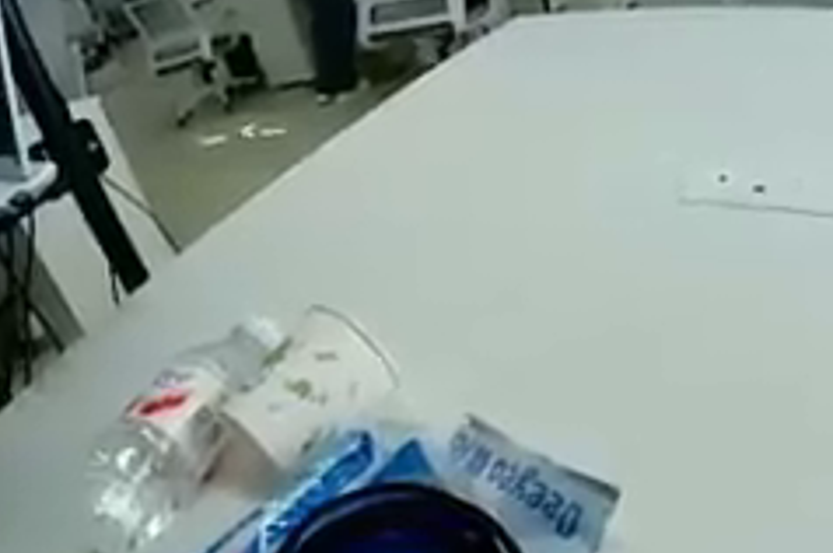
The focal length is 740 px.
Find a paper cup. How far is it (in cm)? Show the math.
Pixel: (334, 372)
Endpoints: (252, 449), (366, 335)
Size in the image = √((366 - 252)² + (449 - 335)²) = 161 px
Actual size ≈ 8.4 cm
Distance = focal length · actual size / size in the image = 740 · 8.4 / 161 = 38.6 cm
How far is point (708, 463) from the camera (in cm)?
33.0
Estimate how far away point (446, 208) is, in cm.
61.3
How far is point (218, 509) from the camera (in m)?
0.398
